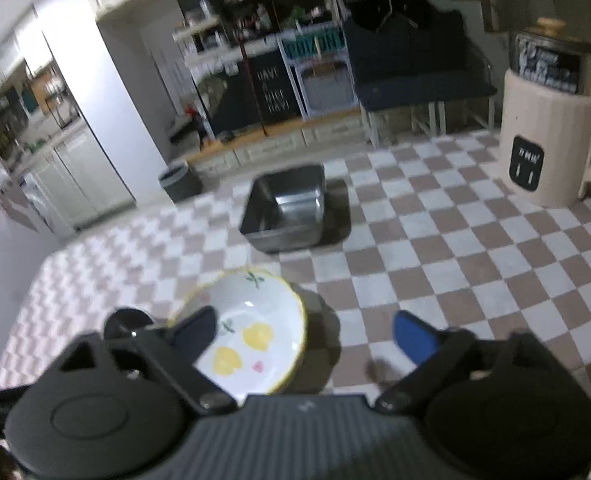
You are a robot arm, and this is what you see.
What depth would a depth sensor at the camera report for the point at (271, 186)? A rough figure will do. Spell it out. -> Four hundred eleven millimetres.
Find the distance between the point at (259, 343) and the camera. A rough figure will do. Spell it out. -> Two hundred sixty-five millimetres.
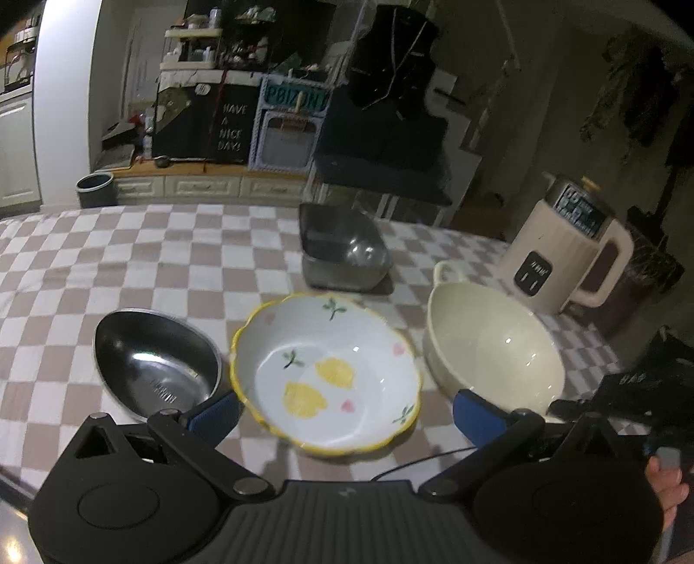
What depth would a depth sensor at the camera report for the point at (378, 41)? A rough figure will do. Spell it out. -> One thousand one hundred sixty-five millimetres.
Find the distance between the point at (172, 357) and the camera. A rough figure will do. Spell it out. -> Two hundred twenty-one millimetres.
